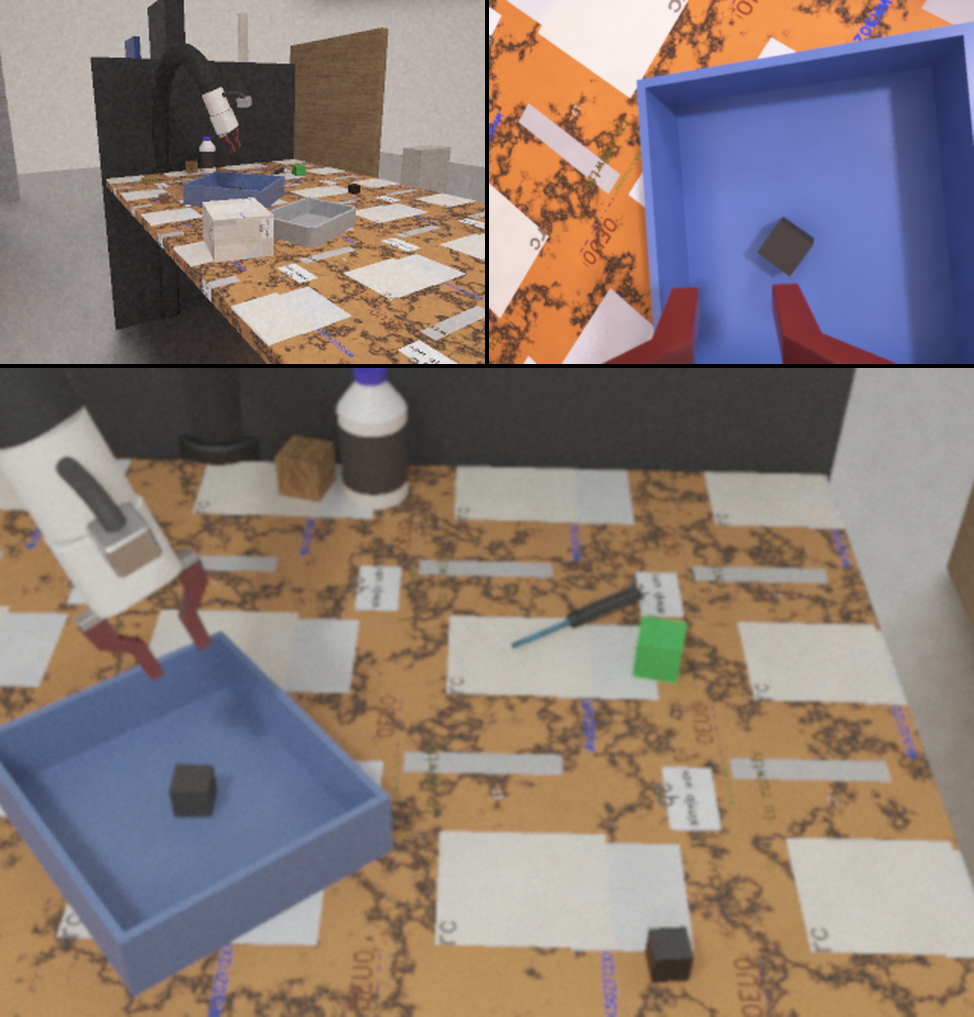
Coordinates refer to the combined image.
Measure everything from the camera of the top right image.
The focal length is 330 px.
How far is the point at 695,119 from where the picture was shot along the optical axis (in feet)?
0.903

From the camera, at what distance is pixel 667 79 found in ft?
0.736

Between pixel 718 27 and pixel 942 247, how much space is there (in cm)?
23.5

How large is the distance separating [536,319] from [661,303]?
172mm

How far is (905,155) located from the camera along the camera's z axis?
0.235m

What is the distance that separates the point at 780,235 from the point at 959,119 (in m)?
0.128

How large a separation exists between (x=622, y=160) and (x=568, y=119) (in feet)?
0.223

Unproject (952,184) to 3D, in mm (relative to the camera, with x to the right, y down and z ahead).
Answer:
(140, 2, 212)

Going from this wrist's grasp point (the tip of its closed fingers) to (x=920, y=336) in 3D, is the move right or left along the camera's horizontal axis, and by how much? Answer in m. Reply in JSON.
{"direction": "right", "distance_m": 0.130}

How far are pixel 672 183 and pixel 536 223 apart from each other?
0.514ft

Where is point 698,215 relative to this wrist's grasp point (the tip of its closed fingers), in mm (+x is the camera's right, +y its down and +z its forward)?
(-28, -17, 150)

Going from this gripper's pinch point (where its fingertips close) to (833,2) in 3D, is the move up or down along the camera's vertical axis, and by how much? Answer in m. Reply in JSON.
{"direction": "up", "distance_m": 0.178}

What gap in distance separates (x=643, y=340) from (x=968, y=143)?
28.1cm

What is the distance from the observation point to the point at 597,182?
30.2 cm

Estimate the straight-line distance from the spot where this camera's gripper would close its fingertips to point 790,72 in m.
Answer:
0.155

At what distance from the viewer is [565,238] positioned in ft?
1.018

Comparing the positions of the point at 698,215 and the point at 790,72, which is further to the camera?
the point at 698,215

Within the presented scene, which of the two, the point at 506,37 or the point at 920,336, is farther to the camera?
the point at 506,37

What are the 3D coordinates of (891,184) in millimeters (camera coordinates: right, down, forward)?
(113, 2, 238)

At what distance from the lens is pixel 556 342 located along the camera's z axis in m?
0.313

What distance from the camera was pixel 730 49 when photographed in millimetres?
271

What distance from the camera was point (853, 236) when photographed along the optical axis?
244 millimetres

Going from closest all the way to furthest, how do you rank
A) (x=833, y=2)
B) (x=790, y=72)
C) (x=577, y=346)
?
(x=790, y=72), (x=833, y=2), (x=577, y=346)

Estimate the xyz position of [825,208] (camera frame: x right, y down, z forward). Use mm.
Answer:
(69, 19, 249)

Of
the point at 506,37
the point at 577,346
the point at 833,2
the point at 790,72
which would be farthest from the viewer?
the point at 506,37

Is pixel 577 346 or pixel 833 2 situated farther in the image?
pixel 577 346

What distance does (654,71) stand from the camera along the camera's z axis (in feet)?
0.945
